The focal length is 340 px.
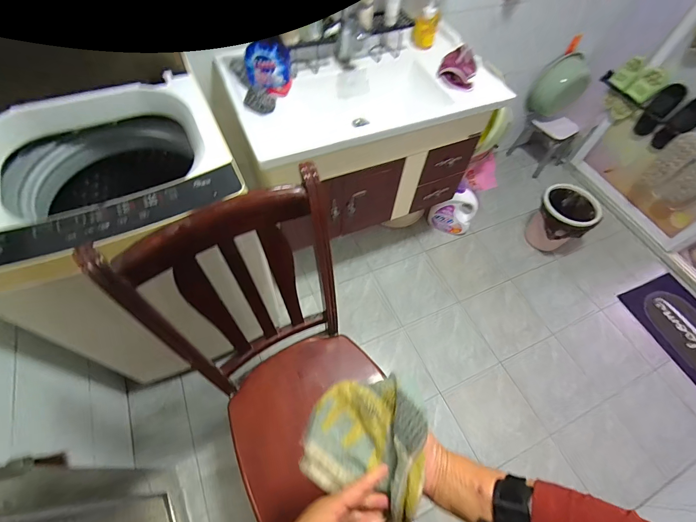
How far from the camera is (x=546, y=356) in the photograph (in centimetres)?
145.7

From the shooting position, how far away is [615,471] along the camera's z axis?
1.314 m

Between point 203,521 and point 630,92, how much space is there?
266.2 centimetres

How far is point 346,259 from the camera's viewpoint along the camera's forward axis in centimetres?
162.7

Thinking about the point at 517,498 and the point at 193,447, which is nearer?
the point at 517,498

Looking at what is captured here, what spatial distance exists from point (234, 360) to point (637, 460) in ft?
5.004

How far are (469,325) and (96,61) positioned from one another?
1.564 meters

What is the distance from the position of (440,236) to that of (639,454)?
45.64 inches

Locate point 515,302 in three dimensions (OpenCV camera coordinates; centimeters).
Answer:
(79.7, 19.9, 160.1)

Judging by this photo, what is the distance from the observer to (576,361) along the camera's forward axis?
4.742ft

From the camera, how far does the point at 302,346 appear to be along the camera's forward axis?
0.962m

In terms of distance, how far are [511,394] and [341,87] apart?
1.331m

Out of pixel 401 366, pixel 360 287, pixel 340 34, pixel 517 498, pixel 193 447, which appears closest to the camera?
pixel 517 498

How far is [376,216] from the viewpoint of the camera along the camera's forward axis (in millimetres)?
1316

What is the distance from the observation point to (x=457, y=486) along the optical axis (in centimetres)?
38.5

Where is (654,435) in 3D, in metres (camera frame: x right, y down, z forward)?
(1.180, 0.671, 1.300)

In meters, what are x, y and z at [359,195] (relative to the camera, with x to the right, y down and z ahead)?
(0.038, -0.230, 1.179)

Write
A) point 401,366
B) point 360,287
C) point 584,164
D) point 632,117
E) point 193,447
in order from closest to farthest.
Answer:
1. point 193,447
2. point 401,366
3. point 360,287
4. point 632,117
5. point 584,164

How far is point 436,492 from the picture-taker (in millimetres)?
395

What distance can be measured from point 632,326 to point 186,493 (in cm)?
196.2

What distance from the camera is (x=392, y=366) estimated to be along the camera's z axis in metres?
1.389

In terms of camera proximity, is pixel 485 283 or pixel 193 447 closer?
pixel 193 447

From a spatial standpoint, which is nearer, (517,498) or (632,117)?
(517,498)
